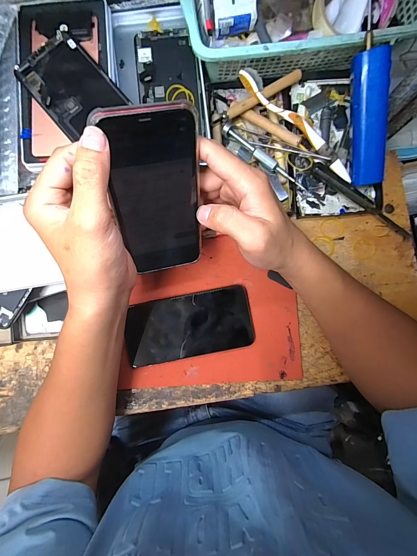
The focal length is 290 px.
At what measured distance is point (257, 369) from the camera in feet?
1.163

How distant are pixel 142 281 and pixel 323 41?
0.326 metres

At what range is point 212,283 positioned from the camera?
36.1 centimetres

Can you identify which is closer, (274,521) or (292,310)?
(274,521)

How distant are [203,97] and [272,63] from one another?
3.49 inches

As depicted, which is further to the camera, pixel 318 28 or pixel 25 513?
pixel 318 28

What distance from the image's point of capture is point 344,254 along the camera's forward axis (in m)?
0.370

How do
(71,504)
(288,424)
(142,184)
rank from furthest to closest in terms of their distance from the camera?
1. (288,424)
2. (71,504)
3. (142,184)

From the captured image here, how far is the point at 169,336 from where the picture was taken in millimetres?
344

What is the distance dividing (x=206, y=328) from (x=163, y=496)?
192 mm

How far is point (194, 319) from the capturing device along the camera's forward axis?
1.137ft

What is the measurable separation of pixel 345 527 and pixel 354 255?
0.279 metres

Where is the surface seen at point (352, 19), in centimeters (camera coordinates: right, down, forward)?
(16.3, -29.3, 34.3)

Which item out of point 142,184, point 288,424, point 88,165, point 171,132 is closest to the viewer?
point 88,165

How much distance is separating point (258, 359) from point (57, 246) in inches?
10.18

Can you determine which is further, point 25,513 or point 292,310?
point 292,310

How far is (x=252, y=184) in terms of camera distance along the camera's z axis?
23.8 cm

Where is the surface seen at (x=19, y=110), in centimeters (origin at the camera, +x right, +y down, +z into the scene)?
(-20.0, -17.6, 30.3)

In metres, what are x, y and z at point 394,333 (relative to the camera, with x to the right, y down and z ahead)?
(0.183, 0.055, 0.286)

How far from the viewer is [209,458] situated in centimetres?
35.1

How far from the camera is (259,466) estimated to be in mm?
285

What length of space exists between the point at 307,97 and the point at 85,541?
541 millimetres

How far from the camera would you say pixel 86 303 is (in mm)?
222
